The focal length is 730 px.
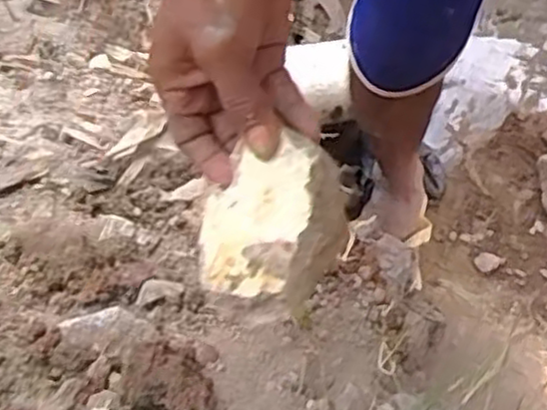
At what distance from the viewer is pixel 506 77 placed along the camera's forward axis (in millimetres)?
1220

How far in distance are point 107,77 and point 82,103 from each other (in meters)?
0.077

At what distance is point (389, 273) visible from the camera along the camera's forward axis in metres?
0.664

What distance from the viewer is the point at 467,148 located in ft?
3.867

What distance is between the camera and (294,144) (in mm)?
402

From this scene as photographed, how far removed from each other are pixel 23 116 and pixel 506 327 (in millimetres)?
675

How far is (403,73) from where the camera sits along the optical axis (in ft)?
2.253

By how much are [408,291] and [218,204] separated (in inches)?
11.45

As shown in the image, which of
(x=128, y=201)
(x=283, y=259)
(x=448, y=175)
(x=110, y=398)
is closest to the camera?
(x=283, y=259)

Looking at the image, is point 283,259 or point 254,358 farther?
point 254,358

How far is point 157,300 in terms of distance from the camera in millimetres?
557

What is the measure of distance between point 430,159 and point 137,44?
50.3 cm

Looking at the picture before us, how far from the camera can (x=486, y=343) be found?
72.9 centimetres

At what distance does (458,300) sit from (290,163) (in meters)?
0.696

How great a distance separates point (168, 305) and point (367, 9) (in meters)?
0.308

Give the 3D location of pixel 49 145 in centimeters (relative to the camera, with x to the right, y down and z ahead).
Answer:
(-21.0, -5.6, 69.0)

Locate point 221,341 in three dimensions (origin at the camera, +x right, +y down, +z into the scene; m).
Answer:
(-0.039, 0.102, 0.544)

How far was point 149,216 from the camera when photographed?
0.657 metres

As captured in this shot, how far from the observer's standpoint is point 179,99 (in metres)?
0.421

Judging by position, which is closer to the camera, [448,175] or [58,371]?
[58,371]

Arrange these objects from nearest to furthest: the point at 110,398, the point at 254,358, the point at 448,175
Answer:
the point at 110,398 < the point at 254,358 < the point at 448,175

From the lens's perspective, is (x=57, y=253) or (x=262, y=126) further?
(x=57, y=253)

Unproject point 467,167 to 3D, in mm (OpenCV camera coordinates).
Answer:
(307, -60, 1162)
